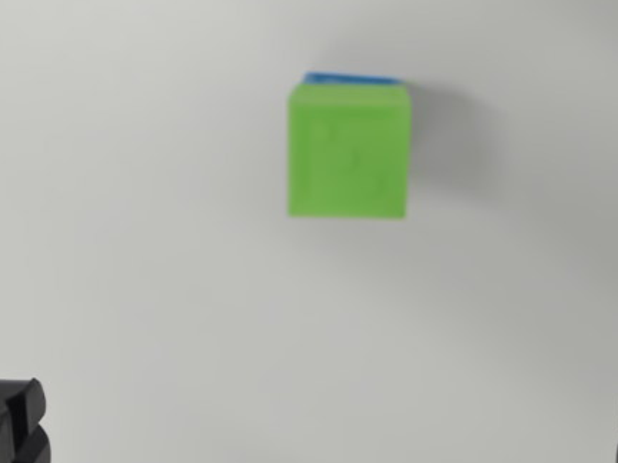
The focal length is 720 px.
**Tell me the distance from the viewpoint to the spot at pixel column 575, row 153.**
41 cm

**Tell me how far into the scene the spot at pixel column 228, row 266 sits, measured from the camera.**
45 cm

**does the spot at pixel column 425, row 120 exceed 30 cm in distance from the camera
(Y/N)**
Y

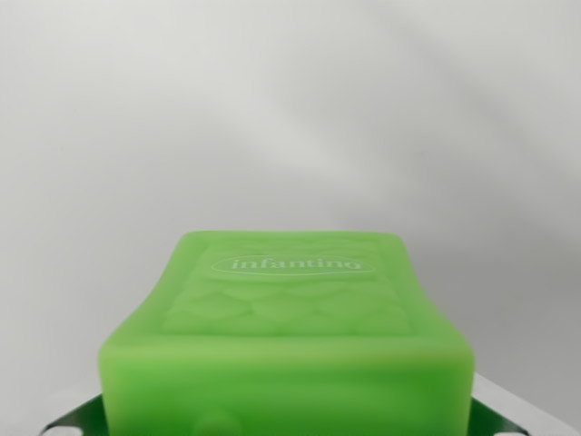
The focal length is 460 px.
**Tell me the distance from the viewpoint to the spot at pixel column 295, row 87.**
21 cm

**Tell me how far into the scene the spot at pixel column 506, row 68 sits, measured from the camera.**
21 cm

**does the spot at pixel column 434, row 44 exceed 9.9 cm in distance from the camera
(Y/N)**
Y

